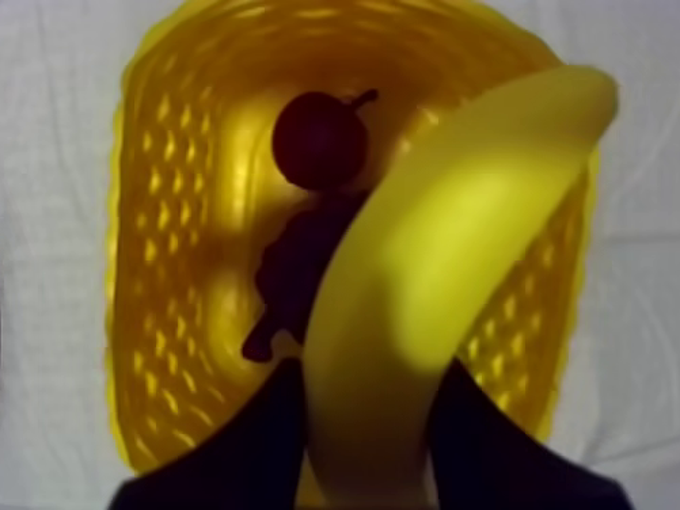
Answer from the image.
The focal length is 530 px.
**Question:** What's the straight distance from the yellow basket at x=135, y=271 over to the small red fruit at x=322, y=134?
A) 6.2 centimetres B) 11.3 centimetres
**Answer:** B) 11.3 centimetres

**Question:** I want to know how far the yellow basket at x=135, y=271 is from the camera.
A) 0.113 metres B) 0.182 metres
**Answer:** B) 0.182 metres

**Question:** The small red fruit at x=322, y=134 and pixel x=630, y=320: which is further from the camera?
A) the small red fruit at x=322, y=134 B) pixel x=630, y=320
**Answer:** B) pixel x=630, y=320

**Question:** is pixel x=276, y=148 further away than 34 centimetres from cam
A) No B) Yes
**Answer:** A) No

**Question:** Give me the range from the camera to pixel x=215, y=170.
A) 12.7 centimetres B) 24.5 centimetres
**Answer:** B) 24.5 centimetres

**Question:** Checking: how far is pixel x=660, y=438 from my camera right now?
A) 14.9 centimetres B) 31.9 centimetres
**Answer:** B) 31.9 centimetres

